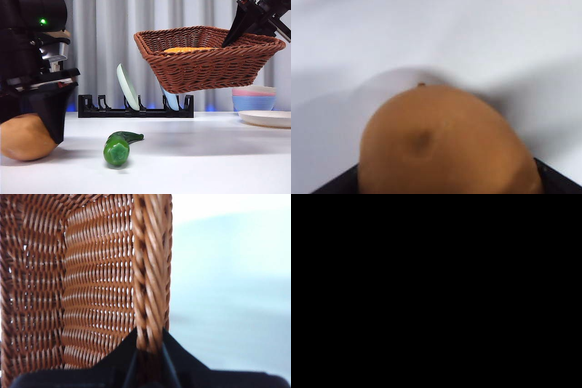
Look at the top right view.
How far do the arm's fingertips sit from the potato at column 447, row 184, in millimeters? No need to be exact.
44 mm
